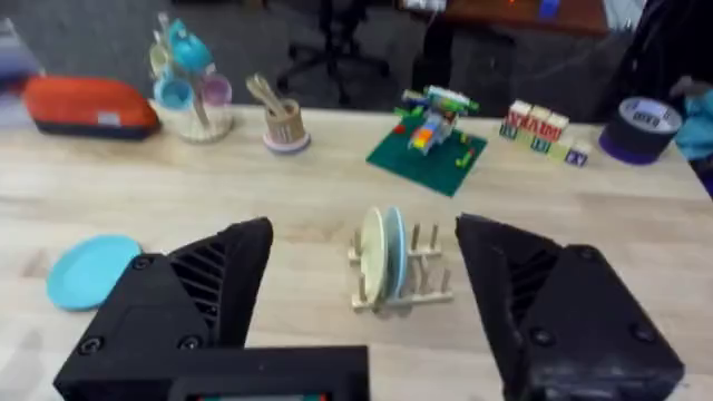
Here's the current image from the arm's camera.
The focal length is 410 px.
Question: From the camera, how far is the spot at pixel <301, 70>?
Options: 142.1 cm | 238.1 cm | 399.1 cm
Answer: 238.1 cm

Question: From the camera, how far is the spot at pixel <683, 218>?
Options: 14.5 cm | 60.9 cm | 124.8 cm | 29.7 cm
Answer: 60.9 cm

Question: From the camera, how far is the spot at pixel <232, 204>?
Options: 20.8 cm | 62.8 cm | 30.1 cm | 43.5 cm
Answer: 62.8 cm

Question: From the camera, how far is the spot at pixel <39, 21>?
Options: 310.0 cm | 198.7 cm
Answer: 310.0 cm

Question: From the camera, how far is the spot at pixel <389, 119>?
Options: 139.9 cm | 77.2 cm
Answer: 77.2 cm

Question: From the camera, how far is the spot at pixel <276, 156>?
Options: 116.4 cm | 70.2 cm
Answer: 70.2 cm

